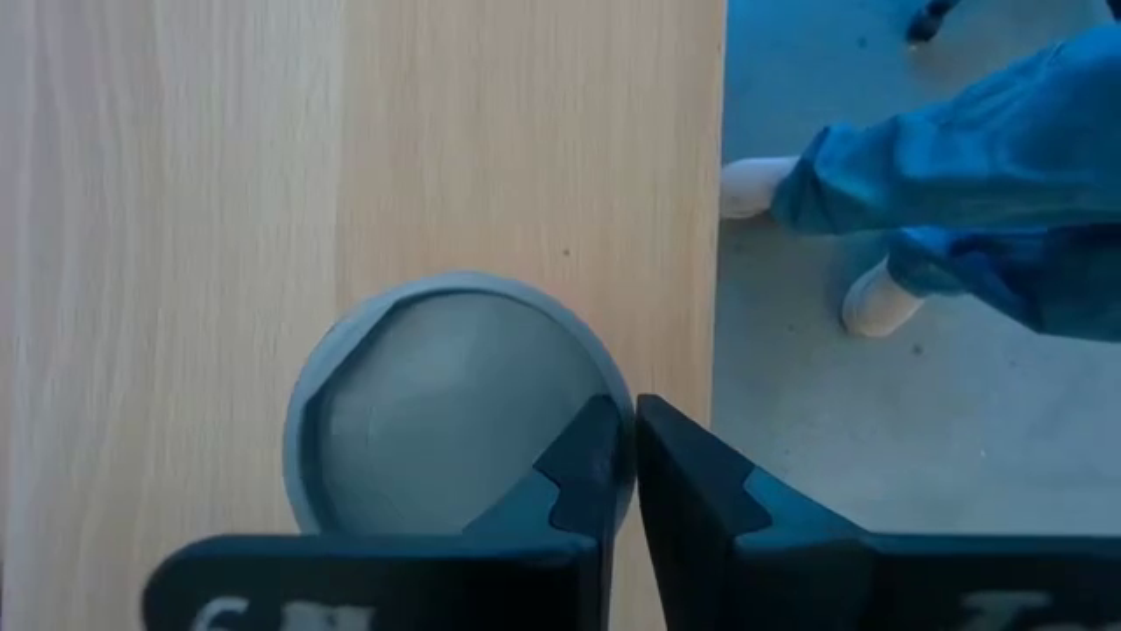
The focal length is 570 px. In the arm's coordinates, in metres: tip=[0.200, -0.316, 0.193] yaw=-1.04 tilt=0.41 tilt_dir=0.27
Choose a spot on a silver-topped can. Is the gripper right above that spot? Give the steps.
Silver-topped can: pixel (570, 379)
Spot straight below the gripper: (580, 395)
Gap right in the image ~ -0.008 m
Gap up in the image ~ 0.007 m
Image right, in the arm's axes = (cos(yaw), sin(yaw)) = (cos(-1.04), sin(-1.04)) = (0.506, -0.862)
Image up, in the arm's axes = (-sin(yaw), cos(yaw)) = (0.862, 0.506)
Move = gap right * image right + gap up * image up = -0.008 * (0.506, -0.862) + 0.007 * (0.862, 0.506) = (0.002, 0.010) m
Goal = tip + move = (0.200, -0.316) + (0.002, 0.010) = (0.202, -0.306) m
Length of the move = sqrt(0.002**2 + 0.010**2) = 0.010 m
Lined up (within 0.02 m)? 0.010 < 0.02, so yes
